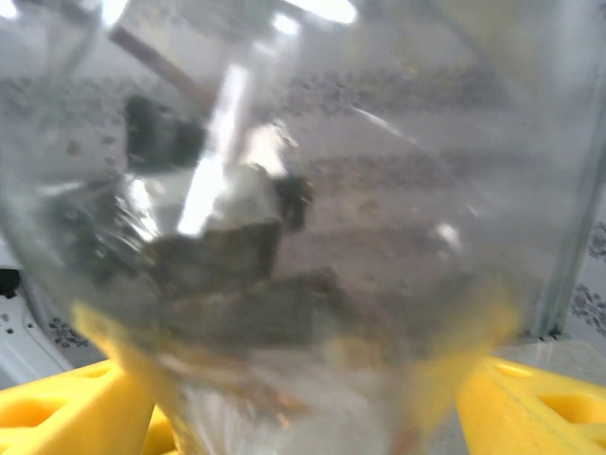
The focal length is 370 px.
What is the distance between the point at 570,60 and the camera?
602mm

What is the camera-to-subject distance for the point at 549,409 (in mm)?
64

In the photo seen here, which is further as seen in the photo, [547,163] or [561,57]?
[547,163]

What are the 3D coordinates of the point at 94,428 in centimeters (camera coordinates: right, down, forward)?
(-3.9, 3.7, 6.8)

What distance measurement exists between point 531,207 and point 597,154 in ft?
0.44

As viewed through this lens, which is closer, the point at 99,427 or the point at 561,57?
the point at 99,427

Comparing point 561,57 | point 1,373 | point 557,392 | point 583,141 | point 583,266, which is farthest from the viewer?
point 583,266

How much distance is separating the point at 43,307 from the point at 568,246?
990mm

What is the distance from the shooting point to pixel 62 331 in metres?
0.68

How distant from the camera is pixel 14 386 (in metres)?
0.35

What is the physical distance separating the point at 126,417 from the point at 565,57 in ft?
2.52

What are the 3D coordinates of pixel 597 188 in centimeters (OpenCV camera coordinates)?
(53.4, -7.9, 67.0)

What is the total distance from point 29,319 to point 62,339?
350 millimetres

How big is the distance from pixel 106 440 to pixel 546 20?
0.74 metres

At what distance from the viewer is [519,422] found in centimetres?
6.7

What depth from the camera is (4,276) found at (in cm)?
38.2

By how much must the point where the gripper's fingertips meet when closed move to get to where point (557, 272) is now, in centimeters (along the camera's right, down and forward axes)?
(51.6, 4.8, 65.7)

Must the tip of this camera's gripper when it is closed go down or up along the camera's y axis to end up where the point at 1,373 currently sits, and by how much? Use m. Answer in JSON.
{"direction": "down", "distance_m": 0.100}

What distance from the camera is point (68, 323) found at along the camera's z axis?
2.213 feet

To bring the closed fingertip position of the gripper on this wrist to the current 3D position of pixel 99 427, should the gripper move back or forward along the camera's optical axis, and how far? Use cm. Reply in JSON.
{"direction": "back", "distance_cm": 2.3}

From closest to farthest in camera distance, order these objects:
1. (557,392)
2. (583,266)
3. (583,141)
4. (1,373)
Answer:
1. (557,392)
2. (1,373)
3. (583,141)
4. (583,266)

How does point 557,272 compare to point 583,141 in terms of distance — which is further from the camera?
point 557,272

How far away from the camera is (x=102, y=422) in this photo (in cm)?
7.1

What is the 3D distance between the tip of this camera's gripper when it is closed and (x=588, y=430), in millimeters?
57

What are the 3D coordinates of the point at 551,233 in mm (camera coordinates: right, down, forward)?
(491, 4, 729)

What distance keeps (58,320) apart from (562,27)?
98.0cm

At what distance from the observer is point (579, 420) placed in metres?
0.07
